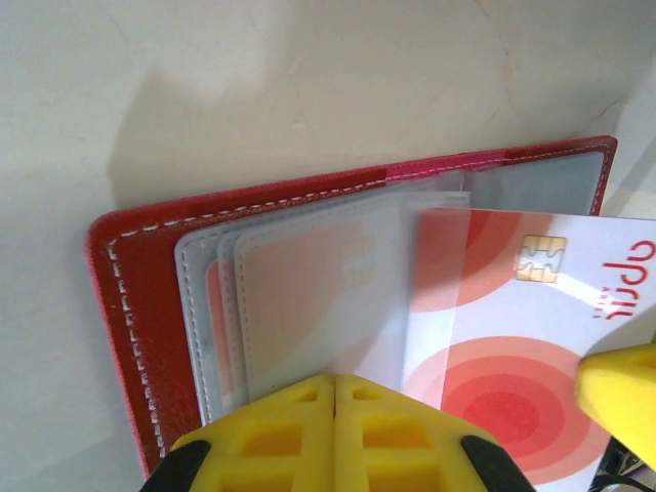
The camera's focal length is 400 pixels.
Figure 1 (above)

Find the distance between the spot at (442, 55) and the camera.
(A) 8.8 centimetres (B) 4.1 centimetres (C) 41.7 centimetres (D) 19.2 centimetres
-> (A) 8.8 centimetres
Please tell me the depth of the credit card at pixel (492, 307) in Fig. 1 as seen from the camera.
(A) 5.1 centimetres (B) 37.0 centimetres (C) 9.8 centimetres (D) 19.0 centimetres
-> (C) 9.8 centimetres
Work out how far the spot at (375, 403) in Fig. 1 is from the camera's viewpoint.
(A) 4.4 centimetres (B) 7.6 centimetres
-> (B) 7.6 centimetres
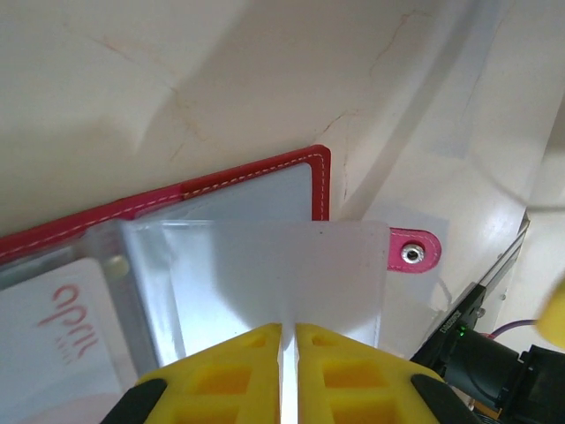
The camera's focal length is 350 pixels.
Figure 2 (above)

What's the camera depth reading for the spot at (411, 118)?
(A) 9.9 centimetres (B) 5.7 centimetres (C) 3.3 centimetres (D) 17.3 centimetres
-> (D) 17.3 centimetres
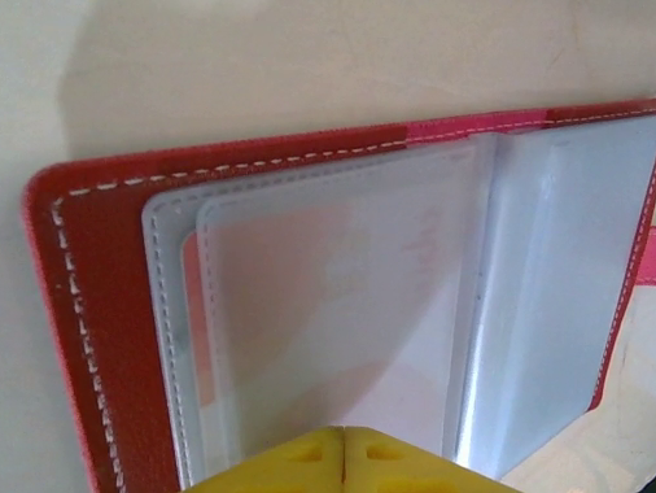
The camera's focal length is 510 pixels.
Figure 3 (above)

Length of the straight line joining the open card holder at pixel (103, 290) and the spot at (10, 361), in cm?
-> 1.6 centimetres.
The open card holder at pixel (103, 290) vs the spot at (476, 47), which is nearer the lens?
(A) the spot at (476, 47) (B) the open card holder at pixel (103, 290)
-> (B) the open card holder at pixel (103, 290)
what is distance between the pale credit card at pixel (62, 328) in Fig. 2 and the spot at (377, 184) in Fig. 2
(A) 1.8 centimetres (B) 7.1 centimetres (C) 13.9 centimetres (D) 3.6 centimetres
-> (C) 13.9 centimetres
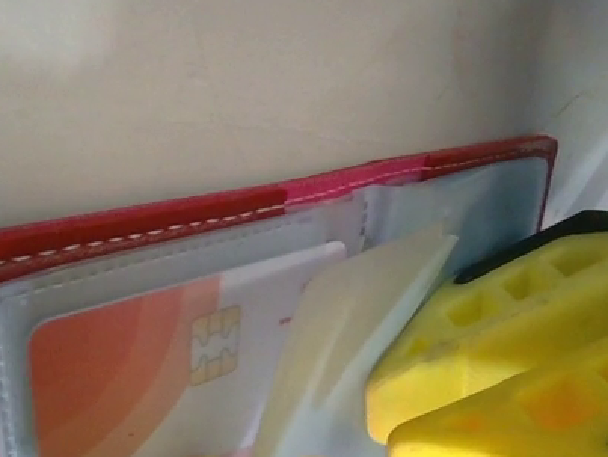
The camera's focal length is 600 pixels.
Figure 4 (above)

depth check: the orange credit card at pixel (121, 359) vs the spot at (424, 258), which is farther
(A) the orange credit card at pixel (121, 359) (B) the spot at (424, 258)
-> (B) the spot at (424, 258)
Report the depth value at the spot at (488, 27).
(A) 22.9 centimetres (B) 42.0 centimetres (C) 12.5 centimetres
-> (C) 12.5 centimetres
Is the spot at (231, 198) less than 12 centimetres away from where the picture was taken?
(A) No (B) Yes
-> (B) Yes
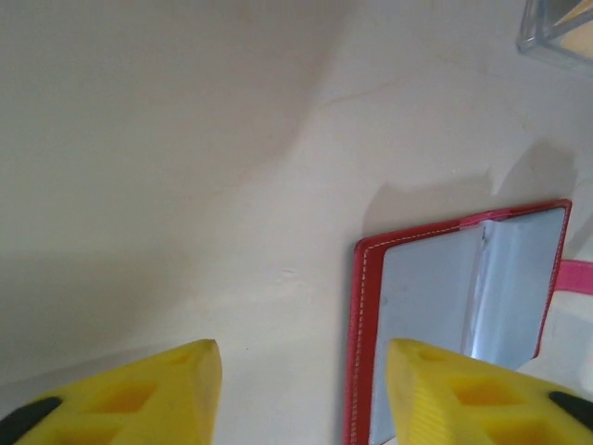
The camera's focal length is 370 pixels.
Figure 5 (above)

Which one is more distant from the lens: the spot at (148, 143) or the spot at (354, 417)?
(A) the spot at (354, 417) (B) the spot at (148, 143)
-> (A) the spot at (354, 417)
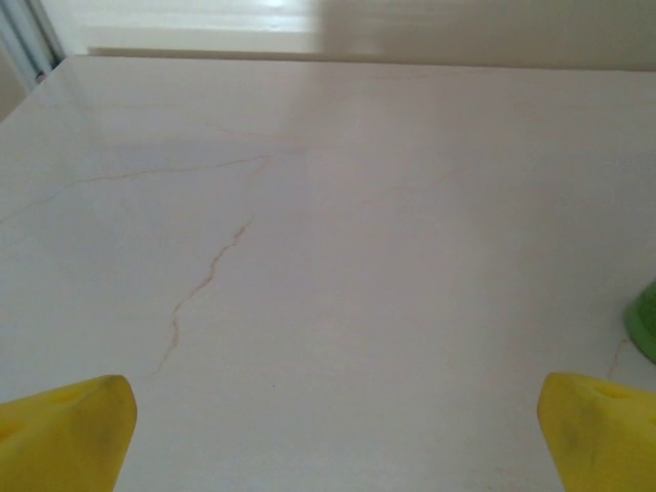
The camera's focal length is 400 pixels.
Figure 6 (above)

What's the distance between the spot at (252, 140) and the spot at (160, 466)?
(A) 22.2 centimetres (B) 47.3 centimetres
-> (A) 22.2 centimetres
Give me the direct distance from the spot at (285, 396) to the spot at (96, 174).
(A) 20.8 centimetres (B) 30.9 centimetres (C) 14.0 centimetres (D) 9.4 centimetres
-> (A) 20.8 centimetres
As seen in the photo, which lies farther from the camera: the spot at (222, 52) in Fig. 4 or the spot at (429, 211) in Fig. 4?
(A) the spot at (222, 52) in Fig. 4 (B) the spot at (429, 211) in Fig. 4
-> (B) the spot at (429, 211) in Fig. 4
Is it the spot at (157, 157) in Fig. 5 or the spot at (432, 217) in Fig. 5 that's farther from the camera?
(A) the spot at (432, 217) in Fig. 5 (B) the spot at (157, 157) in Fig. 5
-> (A) the spot at (432, 217) in Fig. 5
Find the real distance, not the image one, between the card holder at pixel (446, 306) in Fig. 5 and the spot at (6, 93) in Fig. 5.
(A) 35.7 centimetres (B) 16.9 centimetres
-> (B) 16.9 centimetres
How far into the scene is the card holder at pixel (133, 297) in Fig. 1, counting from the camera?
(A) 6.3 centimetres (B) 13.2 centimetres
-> (A) 6.3 centimetres
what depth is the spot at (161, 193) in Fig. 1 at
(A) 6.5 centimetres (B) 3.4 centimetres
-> (A) 6.5 centimetres
